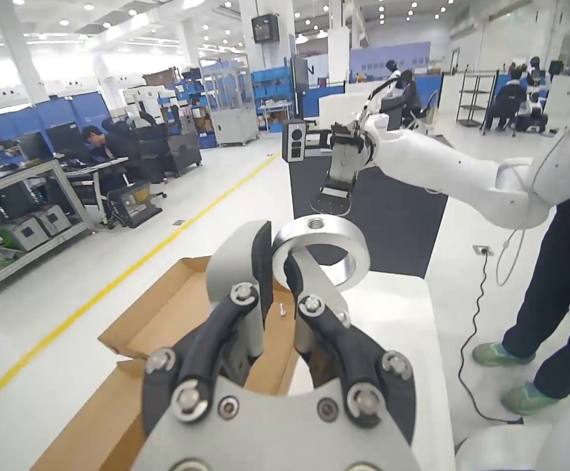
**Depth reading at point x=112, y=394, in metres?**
0.51 m

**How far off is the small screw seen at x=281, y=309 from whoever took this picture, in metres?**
0.59 m

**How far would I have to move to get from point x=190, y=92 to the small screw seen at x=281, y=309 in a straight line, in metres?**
6.66 m

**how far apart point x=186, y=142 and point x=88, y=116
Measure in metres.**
2.12 m

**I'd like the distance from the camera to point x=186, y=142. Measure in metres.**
4.21 m

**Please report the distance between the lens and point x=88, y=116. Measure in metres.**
4.28 m

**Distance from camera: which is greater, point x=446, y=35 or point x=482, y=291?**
Point x=446, y=35

